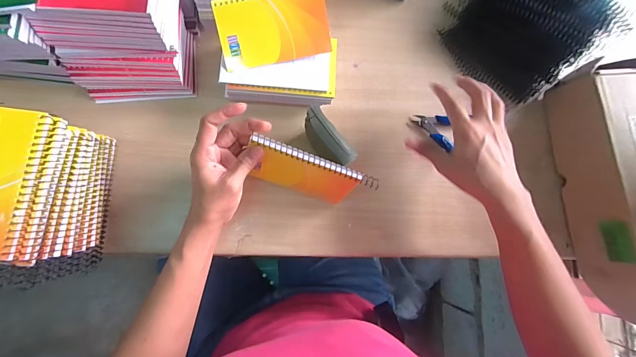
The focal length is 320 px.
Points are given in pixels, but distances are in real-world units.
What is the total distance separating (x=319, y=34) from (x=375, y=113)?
0.441 feet

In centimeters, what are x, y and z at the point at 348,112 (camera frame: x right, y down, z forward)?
(4.2, -9.3, 45.0)

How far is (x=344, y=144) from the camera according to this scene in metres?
0.350

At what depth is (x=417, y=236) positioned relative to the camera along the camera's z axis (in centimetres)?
42.9

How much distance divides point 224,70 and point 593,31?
0.484 metres

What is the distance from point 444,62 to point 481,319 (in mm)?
878

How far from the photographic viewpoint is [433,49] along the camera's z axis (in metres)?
0.476

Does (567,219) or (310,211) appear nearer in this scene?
(310,211)

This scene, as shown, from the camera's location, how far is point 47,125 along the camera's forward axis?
0.282 meters

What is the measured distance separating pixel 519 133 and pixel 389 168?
22.5cm

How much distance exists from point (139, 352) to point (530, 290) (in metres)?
0.406

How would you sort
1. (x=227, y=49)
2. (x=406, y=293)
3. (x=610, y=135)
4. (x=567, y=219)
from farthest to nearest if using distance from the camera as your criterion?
(x=406, y=293) > (x=567, y=219) > (x=610, y=135) > (x=227, y=49)

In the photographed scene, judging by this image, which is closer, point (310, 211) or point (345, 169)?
point (345, 169)

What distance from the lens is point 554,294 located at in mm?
334

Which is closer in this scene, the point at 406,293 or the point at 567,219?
the point at 567,219

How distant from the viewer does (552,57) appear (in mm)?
460

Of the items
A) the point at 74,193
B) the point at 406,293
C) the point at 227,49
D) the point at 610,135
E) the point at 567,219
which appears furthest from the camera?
the point at 406,293

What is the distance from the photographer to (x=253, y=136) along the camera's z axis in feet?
1.083

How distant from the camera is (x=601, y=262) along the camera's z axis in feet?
1.427

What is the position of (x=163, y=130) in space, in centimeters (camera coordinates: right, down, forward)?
(-21.2, -6.6, 42.8)

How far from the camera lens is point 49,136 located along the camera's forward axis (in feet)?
0.933

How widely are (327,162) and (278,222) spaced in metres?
0.124

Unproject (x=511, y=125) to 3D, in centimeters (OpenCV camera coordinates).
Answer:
(29.2, -8.1, 49.6)
